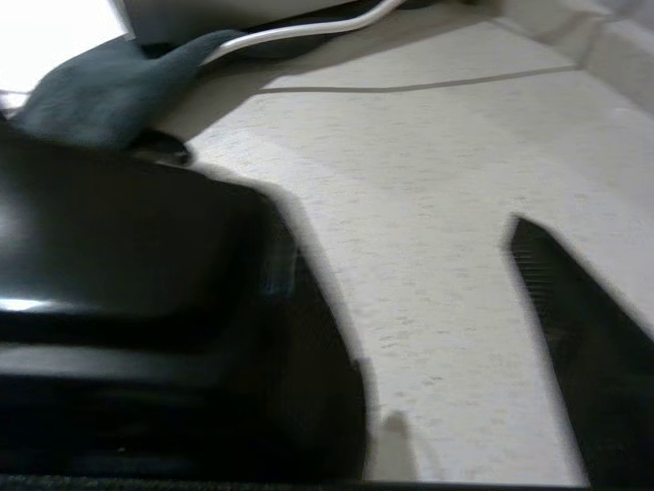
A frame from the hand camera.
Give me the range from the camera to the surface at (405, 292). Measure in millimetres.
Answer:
approx. 261 millimetres
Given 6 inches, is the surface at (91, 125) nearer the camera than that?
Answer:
no
